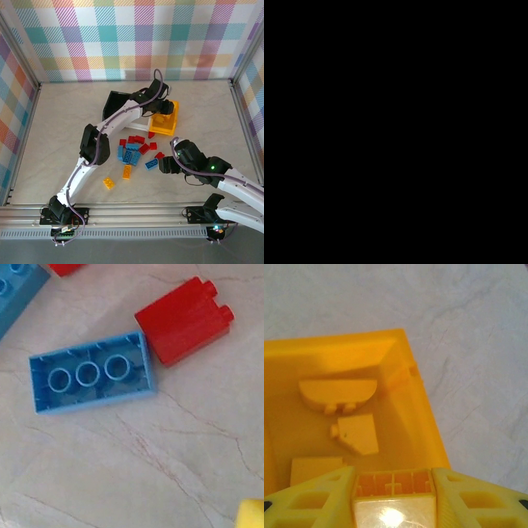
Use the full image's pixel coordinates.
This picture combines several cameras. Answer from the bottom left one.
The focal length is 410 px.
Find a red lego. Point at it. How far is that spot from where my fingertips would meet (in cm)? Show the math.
Where the fingertips would meet: at (98, 522), depth ≈ 9.3 cm
Red lego: at (182, 318), depth ≈ 20.8 cm
Ahead = object depth − fingertip depth = 20.8 − 9.3 = 11.5 cm
Right of the fingertips ≈ 4.5 cm
Down from the fingertips ≈ -6.0 cm
Distance = √(ahead² + right² + down²) = √(11.5² + 4.5² + (-6.0)²) = 13.7 cm
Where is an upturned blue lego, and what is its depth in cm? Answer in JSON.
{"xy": [92, 373], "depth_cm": 21.6}
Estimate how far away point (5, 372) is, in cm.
25.3
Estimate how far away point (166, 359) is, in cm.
20.7
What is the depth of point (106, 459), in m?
0.225
